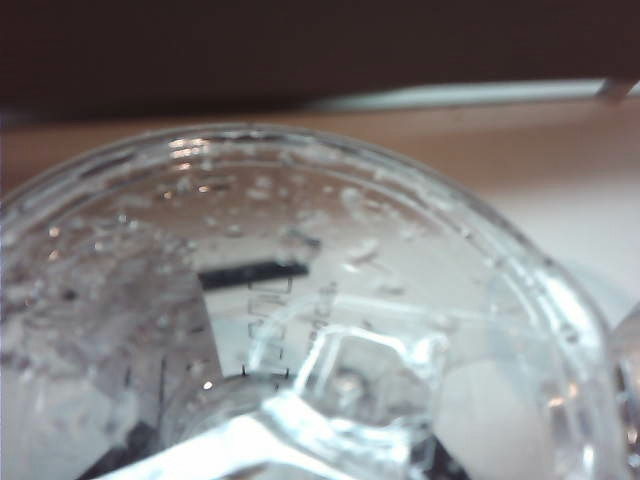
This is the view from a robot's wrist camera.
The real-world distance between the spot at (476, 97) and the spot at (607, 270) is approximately 17.3 cm.
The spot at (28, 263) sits 20.0 cm from the camera.
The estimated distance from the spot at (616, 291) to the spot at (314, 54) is 22.8 cm.
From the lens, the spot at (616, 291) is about 26.1 cm away.
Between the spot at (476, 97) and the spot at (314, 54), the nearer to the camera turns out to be the spot at (314, 54).
